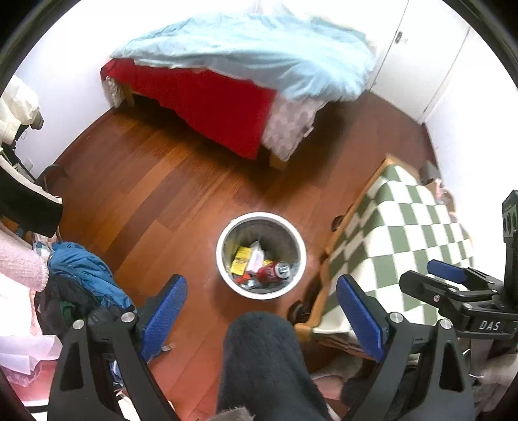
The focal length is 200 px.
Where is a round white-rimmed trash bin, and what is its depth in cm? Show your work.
Pixel: (223, 259)
Edges: (216, 256), (306, 256)
Apparent span = 306 - 216 = 90 px
Real span ≈ 24.8 cm
Depth = focal length * real span / apparent span = 200 * 24.8 / 90 = 55.1 cm
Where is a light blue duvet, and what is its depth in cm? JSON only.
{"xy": [253, 54], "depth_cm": 50.3}
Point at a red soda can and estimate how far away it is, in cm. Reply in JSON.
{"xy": [274, 271], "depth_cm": 56.3}
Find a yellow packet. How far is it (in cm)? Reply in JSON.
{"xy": [241, 259], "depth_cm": 66.8}
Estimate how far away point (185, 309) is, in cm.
66.5
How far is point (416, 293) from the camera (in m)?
0.109
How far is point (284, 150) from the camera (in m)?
0.774
